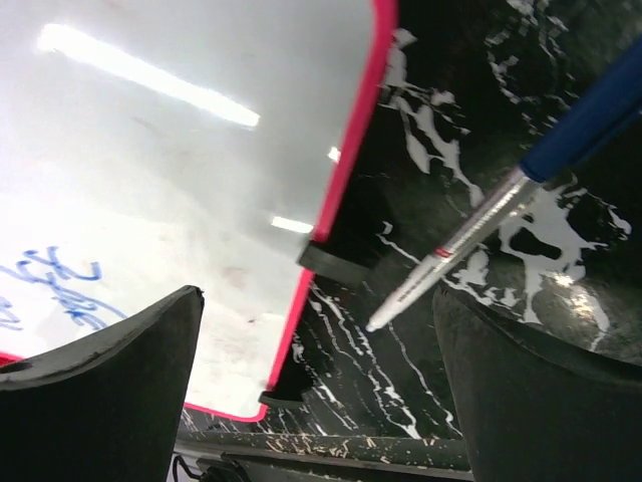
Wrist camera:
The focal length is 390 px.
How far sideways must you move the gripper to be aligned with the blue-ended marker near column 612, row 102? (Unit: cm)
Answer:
Right: 8.1 cm
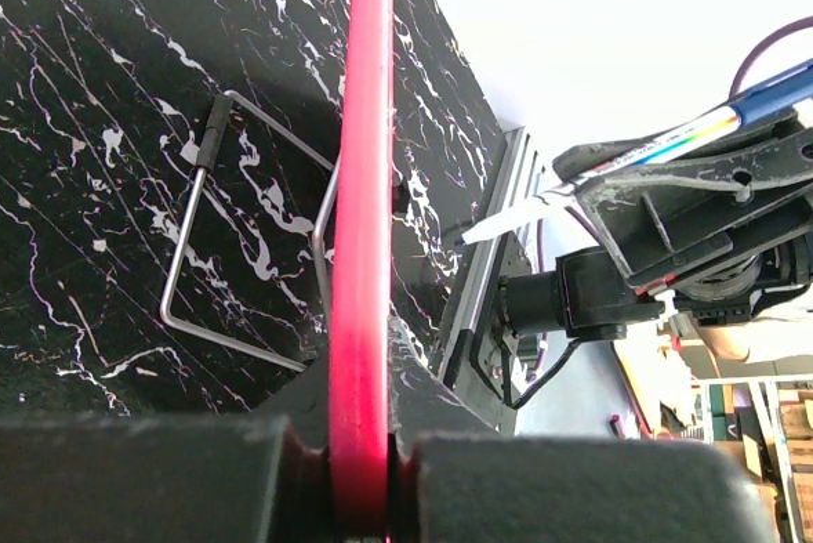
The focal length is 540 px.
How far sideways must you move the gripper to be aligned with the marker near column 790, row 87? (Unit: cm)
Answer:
Right: 16.9 cm
